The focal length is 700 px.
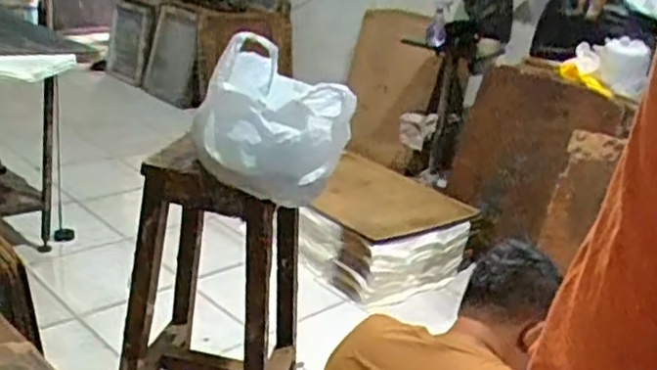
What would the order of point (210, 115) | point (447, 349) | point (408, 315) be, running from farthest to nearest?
point (408, 315) > point (210, 115) > point (447, 349)

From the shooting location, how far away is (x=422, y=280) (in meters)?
2.636

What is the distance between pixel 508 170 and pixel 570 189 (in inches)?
26.72

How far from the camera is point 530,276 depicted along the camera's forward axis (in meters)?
1.295

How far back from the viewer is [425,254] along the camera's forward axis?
2586 millimetres

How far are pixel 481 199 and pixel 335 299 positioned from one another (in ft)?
2.431

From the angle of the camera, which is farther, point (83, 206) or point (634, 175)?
point (83, 206)

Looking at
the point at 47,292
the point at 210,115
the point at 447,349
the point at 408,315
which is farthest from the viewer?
the point at 408,315

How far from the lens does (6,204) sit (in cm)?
239.3

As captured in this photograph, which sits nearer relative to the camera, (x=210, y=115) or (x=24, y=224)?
(x=210, y=115)

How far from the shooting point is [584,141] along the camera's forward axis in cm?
214.6

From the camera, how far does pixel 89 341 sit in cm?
212.3

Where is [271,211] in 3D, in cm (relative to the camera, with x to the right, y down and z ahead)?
(-11.7, 5.5, 143.0)

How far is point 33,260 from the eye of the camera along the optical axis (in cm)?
248.3

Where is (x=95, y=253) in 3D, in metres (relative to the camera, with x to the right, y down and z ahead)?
(-0.853, 0.249, 2.563)

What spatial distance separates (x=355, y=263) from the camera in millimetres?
2463

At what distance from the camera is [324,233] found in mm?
2597

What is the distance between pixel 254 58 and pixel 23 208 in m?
1.415

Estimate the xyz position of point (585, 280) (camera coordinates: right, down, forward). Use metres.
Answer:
(0.113, 0.042, 0.308)

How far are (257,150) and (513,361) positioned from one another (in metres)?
0.592

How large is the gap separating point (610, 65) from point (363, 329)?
1.764 meters

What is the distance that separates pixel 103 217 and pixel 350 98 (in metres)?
1.732
